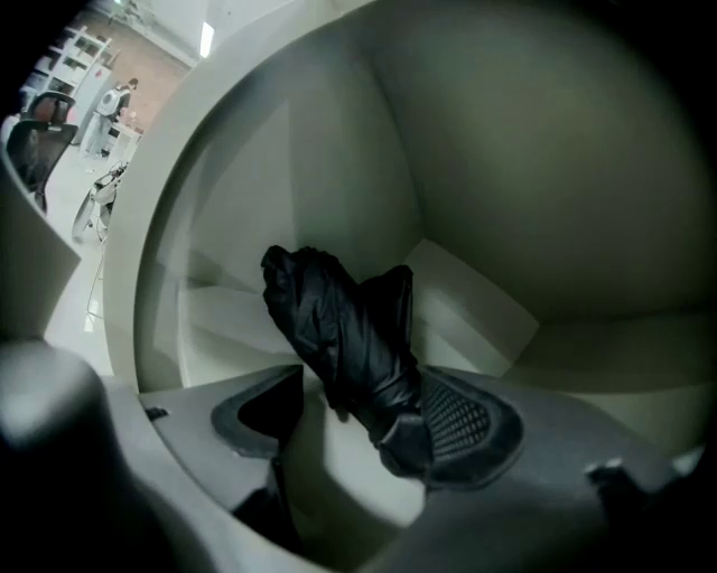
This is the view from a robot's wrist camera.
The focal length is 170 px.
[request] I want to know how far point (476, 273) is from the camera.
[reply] 29.3 centimetres
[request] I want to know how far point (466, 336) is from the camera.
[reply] 27.9 centimetres
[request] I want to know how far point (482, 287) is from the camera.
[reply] 28.6 centimetres
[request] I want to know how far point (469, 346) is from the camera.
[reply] 27.2 centimetres
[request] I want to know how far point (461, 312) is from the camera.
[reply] 29.3 centimetres
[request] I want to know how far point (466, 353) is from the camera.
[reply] 27.1 centimetres
